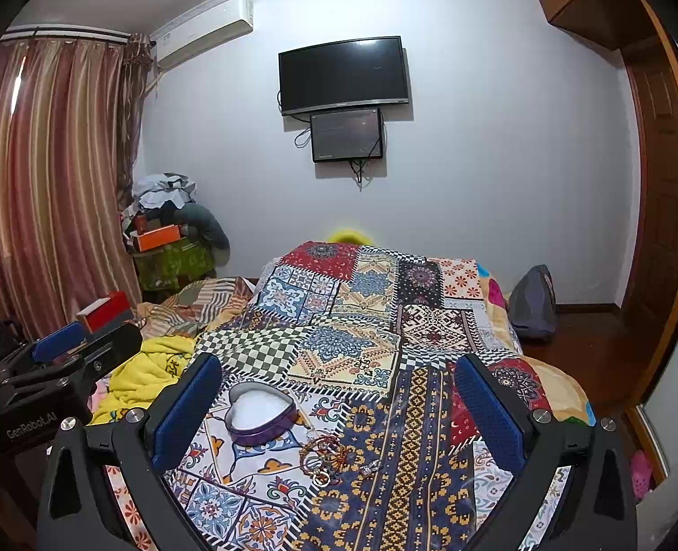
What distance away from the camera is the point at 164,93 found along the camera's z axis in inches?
59.01

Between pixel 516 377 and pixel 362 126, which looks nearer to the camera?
pixel 516 377

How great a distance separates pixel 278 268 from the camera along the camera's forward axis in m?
0.854

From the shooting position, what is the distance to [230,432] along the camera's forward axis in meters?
0.290

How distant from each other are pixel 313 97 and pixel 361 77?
0.958 feet

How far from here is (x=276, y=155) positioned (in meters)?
1.538

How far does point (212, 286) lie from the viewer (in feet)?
3.942

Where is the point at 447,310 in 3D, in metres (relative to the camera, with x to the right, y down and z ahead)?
(0.302, 0.096, 0.725)

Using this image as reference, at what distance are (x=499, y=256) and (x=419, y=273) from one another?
3.122 feet

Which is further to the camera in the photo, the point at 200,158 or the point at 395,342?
the point at 200,158

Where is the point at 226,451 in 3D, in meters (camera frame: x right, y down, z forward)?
(-0.142, 0.223, 0.278)

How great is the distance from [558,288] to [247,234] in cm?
214.1

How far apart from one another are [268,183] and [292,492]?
5.400 ft

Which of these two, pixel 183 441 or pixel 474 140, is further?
pixel 474 140

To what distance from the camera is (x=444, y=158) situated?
134.6 centimetres

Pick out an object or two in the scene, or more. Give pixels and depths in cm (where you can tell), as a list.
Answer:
- crumpled yellow blanket (139, 377): 47.1 cm
- patterned bedspread (389, 324)
- purple heart-shaped box (260, 413): 33.3 cm

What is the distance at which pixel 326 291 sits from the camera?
0.817 m

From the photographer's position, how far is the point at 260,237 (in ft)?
5.786
